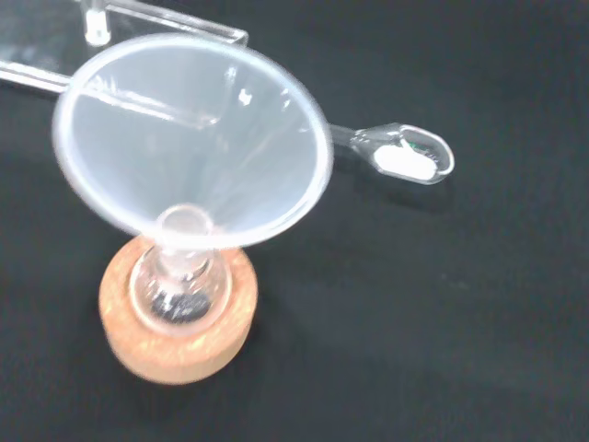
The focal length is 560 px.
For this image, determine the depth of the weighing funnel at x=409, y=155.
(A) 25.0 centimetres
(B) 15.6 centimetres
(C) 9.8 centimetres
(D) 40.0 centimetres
(D) 40.0 centimetres
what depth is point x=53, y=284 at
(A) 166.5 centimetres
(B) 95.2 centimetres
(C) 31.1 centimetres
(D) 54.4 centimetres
(C) 31.1 centimetres
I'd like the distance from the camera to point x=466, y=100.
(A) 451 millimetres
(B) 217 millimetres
(A) 451 millimetres
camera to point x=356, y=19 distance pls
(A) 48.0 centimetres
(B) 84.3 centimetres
(A) 48.0 centimetres
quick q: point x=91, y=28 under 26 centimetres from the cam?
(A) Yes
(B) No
(B) No
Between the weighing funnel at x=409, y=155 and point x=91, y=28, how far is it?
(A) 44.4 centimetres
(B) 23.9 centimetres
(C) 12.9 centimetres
(B) 23.9 centimetres
